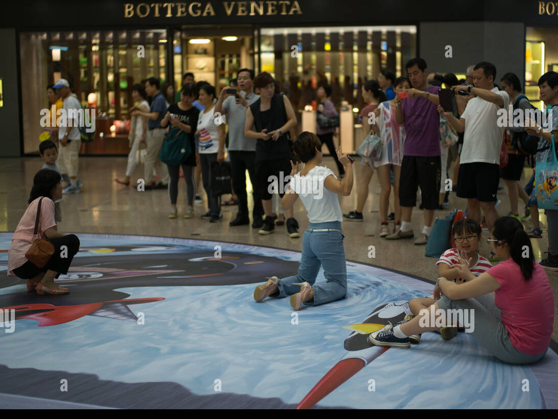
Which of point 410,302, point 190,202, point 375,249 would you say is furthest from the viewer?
point 190,202

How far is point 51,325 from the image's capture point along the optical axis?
15.2 feet

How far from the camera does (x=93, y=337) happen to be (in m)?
4.39

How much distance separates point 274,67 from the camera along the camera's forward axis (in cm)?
1660

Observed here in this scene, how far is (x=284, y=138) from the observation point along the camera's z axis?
761 centimetres

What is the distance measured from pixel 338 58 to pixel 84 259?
11.1 metres

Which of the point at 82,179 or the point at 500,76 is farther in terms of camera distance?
the point at 500,76

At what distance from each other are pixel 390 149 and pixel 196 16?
9942 mm

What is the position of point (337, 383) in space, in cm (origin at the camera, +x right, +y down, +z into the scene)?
(31, 91, 362)

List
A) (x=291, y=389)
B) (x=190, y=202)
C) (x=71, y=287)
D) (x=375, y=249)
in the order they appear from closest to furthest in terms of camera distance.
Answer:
(x=291, y=389)
(x=71, y=287)
(x=375, y=249)
(x=190, y=202)

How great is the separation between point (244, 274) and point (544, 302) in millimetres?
2913

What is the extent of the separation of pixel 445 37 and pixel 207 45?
18.5ft

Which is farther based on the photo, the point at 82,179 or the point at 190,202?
the point at 82,179

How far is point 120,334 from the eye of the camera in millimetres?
4455

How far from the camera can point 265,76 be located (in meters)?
7.44

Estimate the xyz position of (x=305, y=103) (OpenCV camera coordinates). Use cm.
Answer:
(64, -258, 1680)

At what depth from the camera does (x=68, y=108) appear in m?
10.7

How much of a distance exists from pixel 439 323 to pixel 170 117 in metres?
5.27

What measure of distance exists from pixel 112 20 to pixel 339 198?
893cm

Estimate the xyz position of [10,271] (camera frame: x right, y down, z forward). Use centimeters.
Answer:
(-201, 46, 523)

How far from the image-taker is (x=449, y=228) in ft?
19.5

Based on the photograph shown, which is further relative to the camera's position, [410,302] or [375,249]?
[375,249]

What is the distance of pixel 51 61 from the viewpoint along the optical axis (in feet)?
56.0
